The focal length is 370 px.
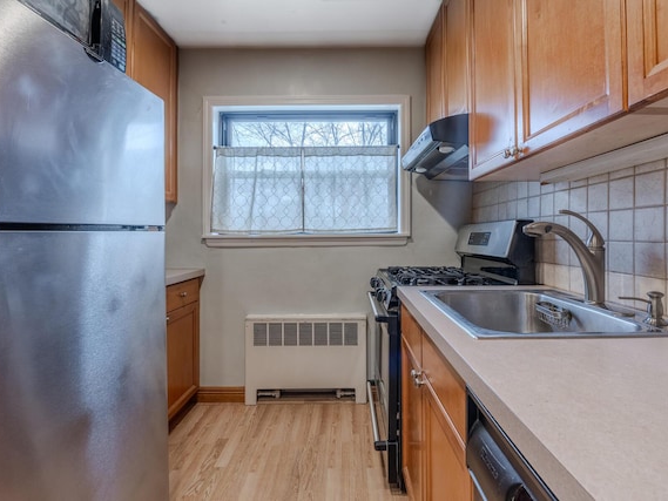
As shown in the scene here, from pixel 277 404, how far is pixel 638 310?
204 cm

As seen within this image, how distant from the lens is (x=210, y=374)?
2514 millimetres

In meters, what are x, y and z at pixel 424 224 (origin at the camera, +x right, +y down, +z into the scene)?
(0.62, -0.18, 2.51)

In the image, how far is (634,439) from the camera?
0.42 m

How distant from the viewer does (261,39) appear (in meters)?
2.34

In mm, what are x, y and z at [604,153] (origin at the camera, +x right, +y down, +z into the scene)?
(844, -304, 1146)

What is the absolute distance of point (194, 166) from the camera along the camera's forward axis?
2511mm

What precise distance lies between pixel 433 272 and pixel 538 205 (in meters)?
0.64

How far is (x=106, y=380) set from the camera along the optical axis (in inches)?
38.6

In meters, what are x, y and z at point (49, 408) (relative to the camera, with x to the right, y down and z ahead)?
(-0.63, 0.35, 0.81)

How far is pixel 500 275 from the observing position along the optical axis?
181 cm

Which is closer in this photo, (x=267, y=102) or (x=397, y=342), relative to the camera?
(x=397, y=342)

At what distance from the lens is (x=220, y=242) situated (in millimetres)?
2500

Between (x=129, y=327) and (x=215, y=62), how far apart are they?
2062mm

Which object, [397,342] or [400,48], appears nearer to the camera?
[397,342]

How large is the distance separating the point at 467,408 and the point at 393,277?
121 centimetres

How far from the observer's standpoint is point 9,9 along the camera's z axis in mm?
711

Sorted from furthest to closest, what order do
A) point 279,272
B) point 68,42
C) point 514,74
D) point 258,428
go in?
1. point 279,272
2. point 258,428
3. point 514,74
4. point 68,42

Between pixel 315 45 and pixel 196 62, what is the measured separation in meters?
0.81

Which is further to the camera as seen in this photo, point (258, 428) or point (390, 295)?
point (258, 428)

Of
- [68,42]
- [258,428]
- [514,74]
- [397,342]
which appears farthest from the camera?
[258,428]

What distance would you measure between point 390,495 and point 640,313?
3.98ft

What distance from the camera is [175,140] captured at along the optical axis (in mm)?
2460
